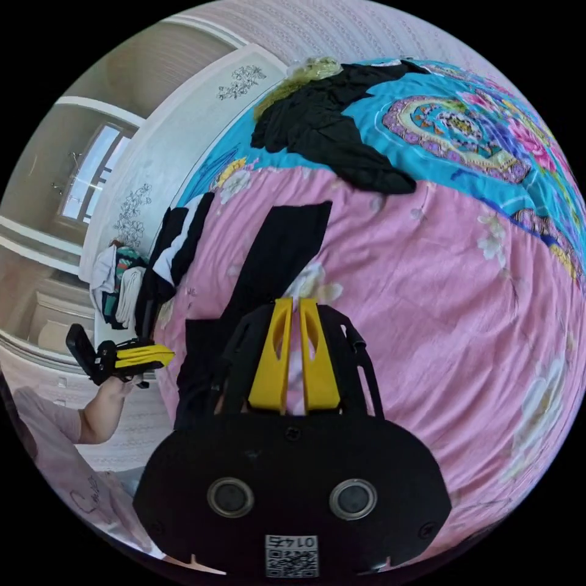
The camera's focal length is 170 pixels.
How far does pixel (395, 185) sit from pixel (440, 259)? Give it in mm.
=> around 112 mm
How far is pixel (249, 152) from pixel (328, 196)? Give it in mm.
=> around 462 mm
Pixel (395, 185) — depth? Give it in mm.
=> around 168 mm
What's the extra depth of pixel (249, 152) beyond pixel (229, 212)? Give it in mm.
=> around 71 mm
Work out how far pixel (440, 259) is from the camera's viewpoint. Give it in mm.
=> around 133 mm
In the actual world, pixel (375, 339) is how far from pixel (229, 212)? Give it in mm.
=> around 416 mm
